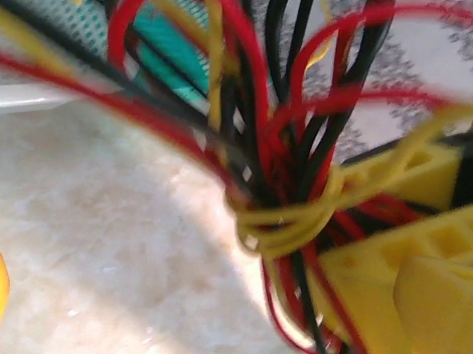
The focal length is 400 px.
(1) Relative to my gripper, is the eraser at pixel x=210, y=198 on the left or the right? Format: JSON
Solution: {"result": null}
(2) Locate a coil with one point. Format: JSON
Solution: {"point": [286, 221]}
